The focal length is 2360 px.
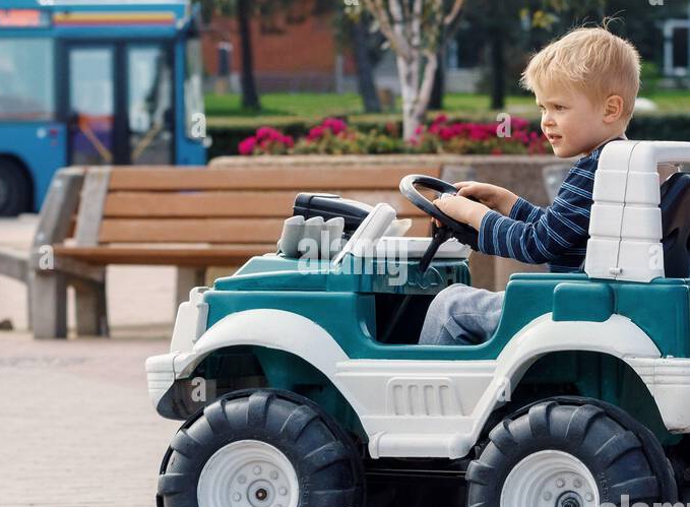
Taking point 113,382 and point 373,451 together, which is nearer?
point 373,451

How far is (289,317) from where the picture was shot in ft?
19.8

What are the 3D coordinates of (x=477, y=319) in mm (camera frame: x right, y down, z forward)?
(334, 167, 5965)

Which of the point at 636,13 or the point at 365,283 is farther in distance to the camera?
the point at 636,13

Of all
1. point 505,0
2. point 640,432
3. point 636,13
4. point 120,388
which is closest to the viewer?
point 640,432

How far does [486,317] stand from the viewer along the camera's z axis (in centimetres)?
595

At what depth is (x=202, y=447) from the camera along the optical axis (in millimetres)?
5941

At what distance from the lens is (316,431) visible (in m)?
5.87

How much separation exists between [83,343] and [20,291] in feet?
16.9

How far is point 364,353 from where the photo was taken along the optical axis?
601cm

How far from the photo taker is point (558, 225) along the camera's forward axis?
581 cm

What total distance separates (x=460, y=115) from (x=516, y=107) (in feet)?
85.1

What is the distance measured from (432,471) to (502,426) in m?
0.44

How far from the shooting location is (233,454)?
234 inches

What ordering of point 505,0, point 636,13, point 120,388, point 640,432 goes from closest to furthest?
point 640,432, point 120,388, point 505,0, point 636,13

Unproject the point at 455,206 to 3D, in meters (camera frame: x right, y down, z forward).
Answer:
(0.28, -0.12, 5.89)

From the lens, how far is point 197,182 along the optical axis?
13.8 meters

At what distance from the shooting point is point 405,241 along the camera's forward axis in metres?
6.15

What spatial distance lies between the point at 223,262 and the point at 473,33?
53.9 metres

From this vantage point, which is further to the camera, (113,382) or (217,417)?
(113,382)

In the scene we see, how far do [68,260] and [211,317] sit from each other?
24.9 ft

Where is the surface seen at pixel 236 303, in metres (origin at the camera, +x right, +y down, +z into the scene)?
(-0.28, 0.13, 6.16)

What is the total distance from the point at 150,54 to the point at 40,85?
4.91 feet
